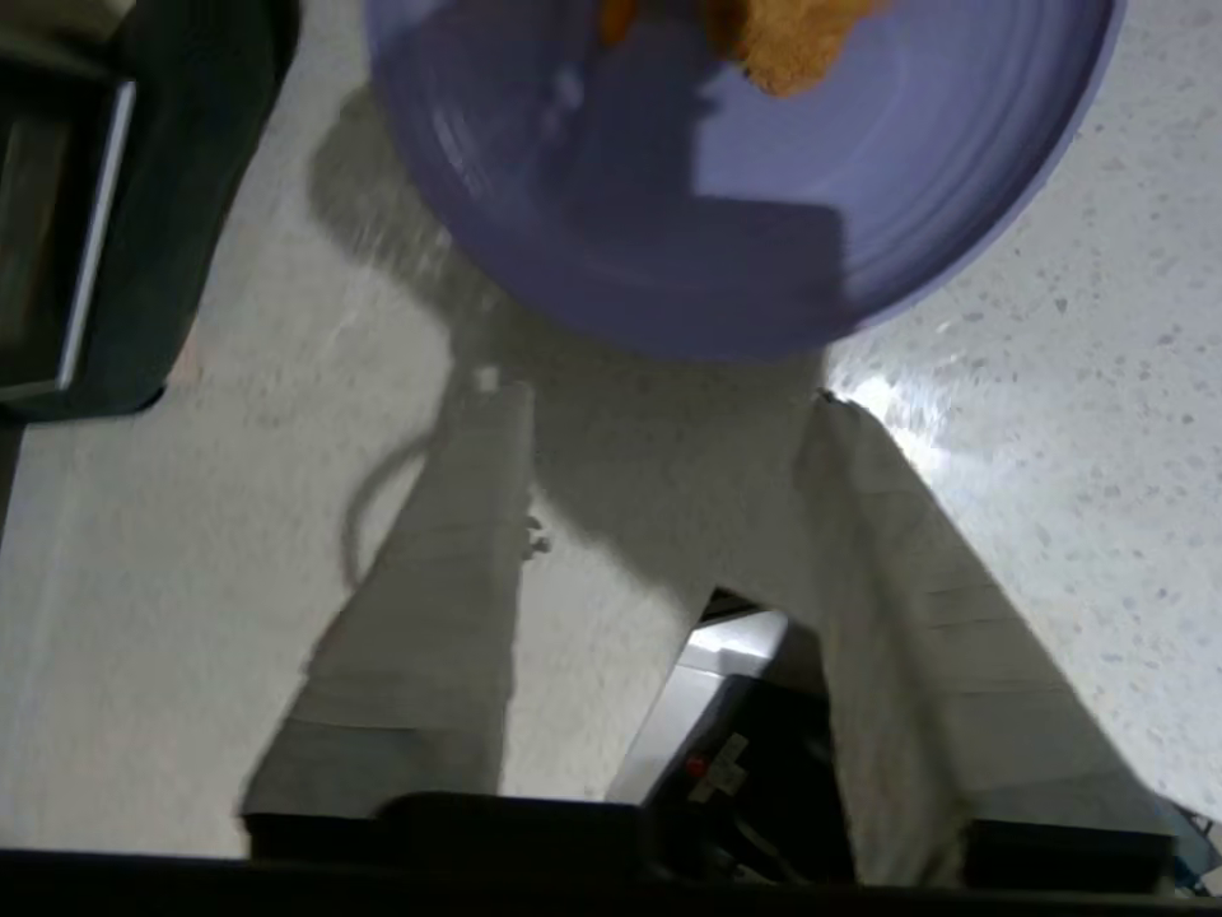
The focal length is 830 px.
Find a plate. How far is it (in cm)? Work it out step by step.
Location: (661, 229)
Edge pixels: (413, 179), (1046, 179)
Size in pixels = 1046 - 413 = 633 px
Real size ≈ 17.4 cm
Distance from the camera = focal length * real size / size in pixels = 830 * 17.4 / 633 = 22.8 cm
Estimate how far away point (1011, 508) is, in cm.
25.8
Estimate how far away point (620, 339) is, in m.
0.246
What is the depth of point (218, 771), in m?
0.348
